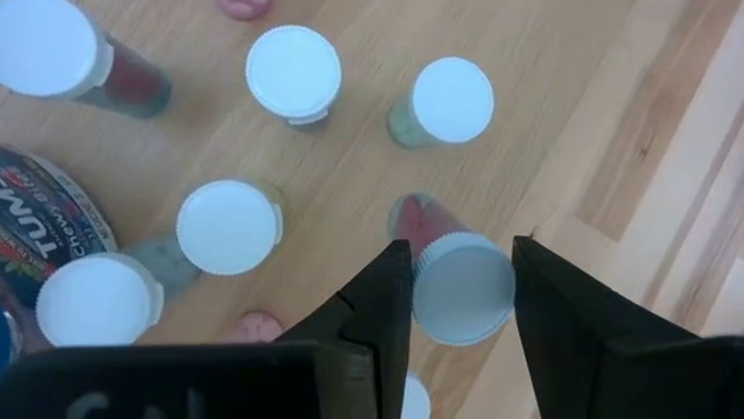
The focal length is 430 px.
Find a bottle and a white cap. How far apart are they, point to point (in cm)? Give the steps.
Bottle: pixel (57, 60), depth ≈ 10.7 cm
White cap: pixel (464, 278), depth ≈ 9.6 cm
Difference across the image ≈ 11.4 cm
Depth difference = 10.7 - 9.6 = 1.1 cm
Distance = √(difference across the image² + depth difference²) = √(11.4² + 1.1²) = 11.5 cm
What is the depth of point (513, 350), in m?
0.255
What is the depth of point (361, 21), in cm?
18.6
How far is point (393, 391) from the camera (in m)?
0.084
